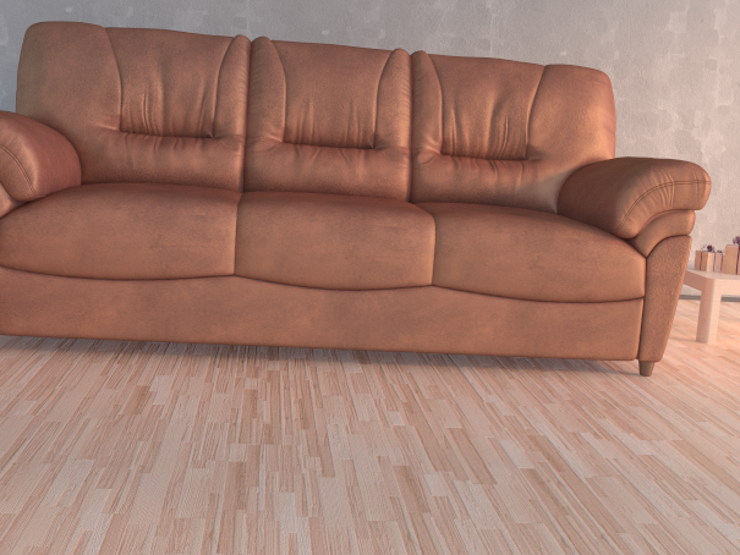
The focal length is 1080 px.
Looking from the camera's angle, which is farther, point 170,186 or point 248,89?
point 248,89

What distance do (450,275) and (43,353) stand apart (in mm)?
1154

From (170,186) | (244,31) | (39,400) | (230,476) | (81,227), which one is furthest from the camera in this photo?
(244,31)

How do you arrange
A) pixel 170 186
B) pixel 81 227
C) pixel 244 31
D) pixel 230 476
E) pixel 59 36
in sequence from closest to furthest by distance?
pixel 230 476 < pixel 81 227 < pixel 170 186 < pixel 59 36 < pixel 244 31

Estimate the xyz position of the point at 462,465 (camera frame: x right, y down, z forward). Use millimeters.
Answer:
(195, 393, 2253)

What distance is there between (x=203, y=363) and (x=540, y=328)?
972mm

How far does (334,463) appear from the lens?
2214 mm

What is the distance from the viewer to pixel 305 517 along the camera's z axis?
1899 millimetres

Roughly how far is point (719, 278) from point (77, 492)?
2634 millimetres

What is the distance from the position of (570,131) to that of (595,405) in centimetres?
129

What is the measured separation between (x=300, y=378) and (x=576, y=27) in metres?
2.55

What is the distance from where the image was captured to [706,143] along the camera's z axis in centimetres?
491

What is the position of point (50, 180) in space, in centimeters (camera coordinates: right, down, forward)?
(-89, -27, 311)

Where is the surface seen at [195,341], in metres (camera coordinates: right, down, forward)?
(-0.49, 0.18, 3.08)

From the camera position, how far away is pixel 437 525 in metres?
1.90

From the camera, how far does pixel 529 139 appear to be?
378 centimetres

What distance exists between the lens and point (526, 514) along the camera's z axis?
1977 mm

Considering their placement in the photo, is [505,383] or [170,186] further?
[170,186]

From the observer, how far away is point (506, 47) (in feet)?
15.7

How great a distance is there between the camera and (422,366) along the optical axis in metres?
3.19

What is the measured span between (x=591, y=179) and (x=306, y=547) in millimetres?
2069

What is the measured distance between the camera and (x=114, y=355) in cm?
310

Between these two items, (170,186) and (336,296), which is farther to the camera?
(170,186)
